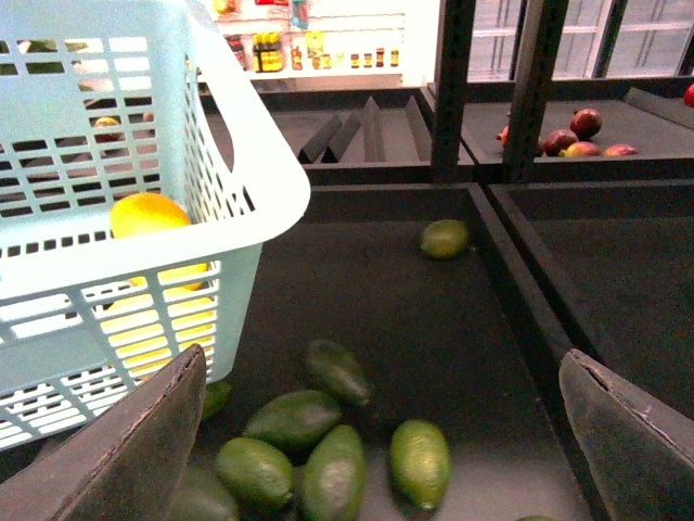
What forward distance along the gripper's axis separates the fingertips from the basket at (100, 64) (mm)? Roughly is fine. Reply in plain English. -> 302 mm ahead.
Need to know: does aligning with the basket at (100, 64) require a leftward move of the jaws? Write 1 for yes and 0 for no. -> 1
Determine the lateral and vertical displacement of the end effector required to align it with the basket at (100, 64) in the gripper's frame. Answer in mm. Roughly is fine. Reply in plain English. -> It's 208 mm to the left and 38 mm up in the gripper's frame.
